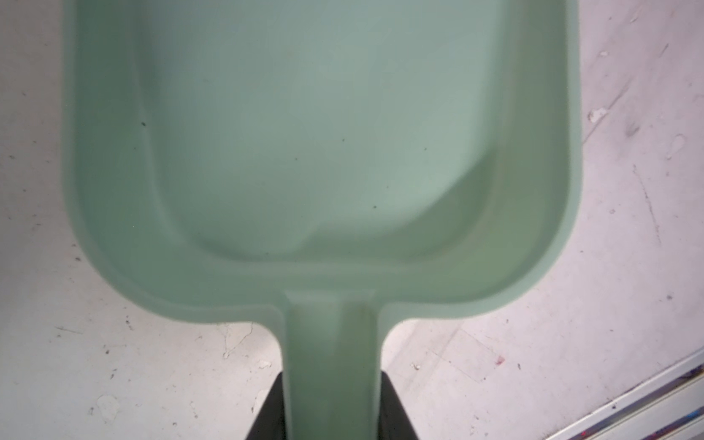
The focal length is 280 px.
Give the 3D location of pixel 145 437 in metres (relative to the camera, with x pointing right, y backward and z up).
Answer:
(-0.116, -0.150, -0.115)

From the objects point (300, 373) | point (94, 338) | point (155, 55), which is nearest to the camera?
point (300, 373)

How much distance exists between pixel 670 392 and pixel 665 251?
9.1 centimetres

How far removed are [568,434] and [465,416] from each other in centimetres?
6.8

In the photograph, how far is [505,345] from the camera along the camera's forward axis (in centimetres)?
15.5

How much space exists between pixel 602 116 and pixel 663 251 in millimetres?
74

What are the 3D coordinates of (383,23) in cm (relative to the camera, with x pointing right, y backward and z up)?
(1.1, -10.3, 6.5)

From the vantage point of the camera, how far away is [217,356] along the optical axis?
14.1 cm

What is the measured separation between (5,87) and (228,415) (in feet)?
0.559

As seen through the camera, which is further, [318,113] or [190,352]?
[190,352]

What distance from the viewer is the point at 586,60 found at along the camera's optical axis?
0.123 m

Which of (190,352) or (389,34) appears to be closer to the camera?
(389,34)

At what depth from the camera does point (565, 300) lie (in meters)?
0.151

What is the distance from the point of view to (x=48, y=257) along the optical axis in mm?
121

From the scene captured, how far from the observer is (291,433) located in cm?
7.1

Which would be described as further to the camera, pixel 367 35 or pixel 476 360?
pixel 476 360

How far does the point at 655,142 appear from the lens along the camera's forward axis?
0.134m

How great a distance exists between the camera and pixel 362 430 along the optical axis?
0.073 meters

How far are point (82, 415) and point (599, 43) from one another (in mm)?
296

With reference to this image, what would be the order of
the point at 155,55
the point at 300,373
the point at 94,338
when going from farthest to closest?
the point at 94,338 > the point at 155,55 > the point at 300,373

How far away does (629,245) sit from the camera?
14.6cm

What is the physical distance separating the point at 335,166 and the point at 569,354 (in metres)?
0.159

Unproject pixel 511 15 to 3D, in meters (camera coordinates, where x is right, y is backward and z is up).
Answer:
(0.054, -0.104, 0.066)
